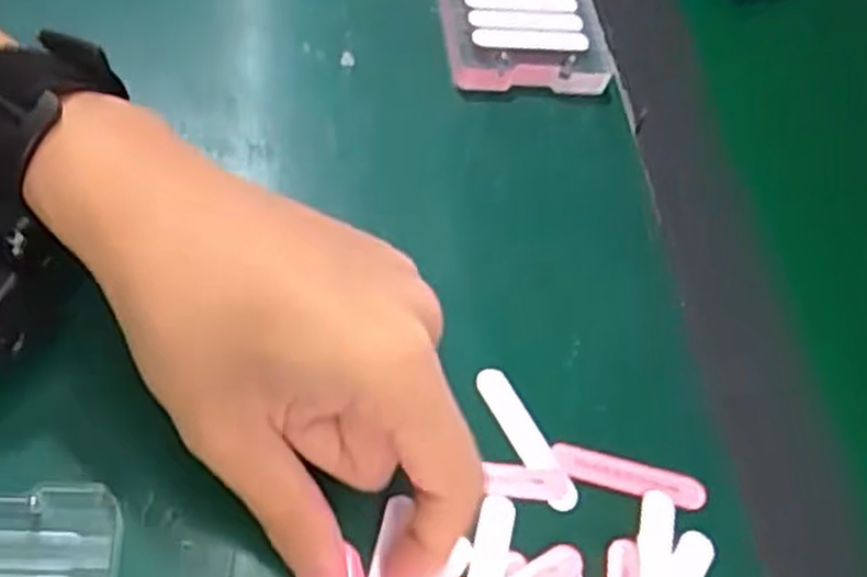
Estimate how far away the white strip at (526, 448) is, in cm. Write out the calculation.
Endpoints: (480, 371), (565, 511)
Real size ≈ 5.4 cm
Size in pixels = √((565 - 480)² + (511 - 371)²) = 164 px
Focal length ≈ 880 px
Depth = focal length · real size / size in pixels = 880 · 5.4 / 164 = 29.0 cm
